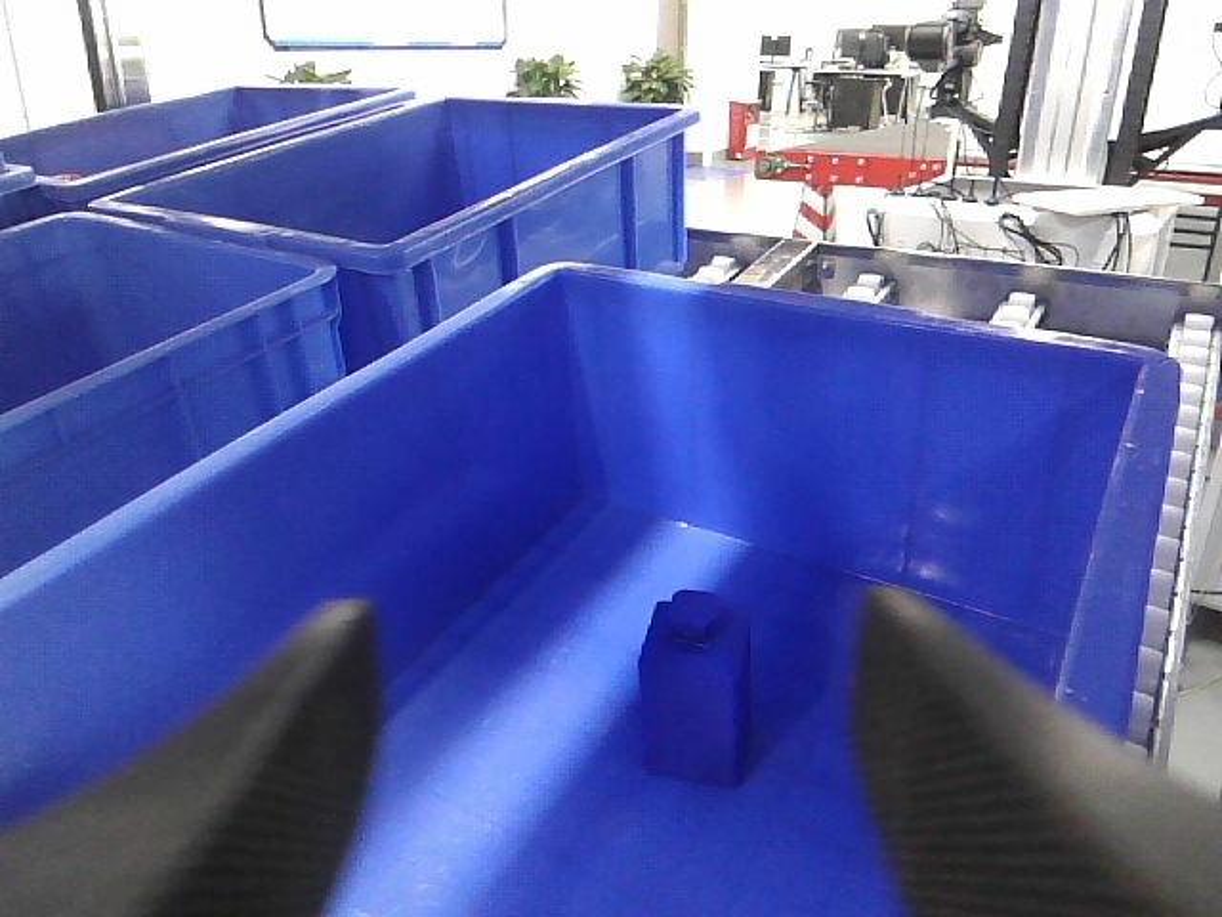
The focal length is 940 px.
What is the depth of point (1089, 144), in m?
1.950
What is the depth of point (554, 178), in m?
0.772
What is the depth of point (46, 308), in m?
0.774
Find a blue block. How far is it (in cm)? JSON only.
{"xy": [694, 669], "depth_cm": 41.7}
